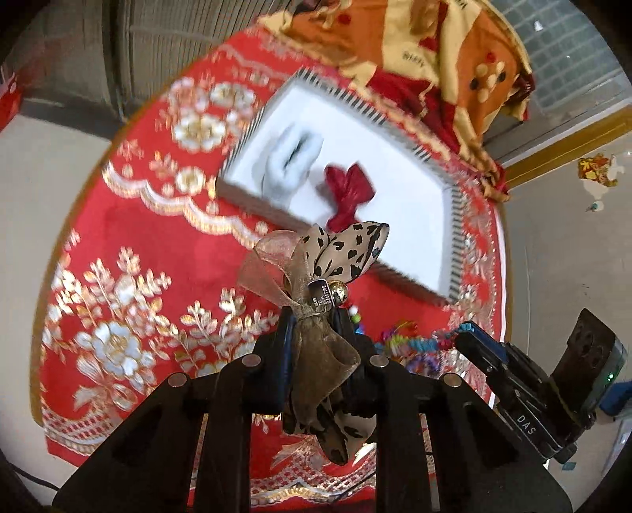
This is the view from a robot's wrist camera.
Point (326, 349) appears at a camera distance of 9.0 centimeters.
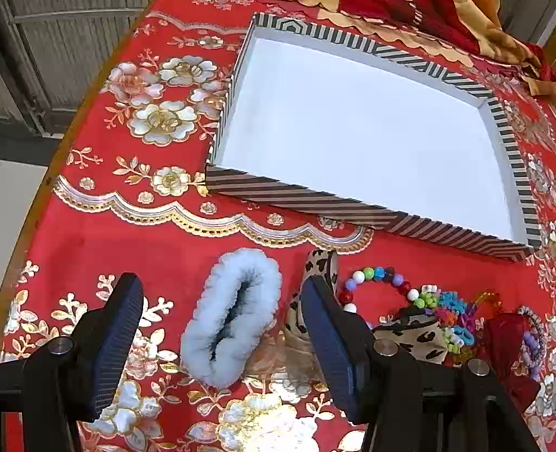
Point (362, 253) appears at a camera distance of 26.3 centimeters.
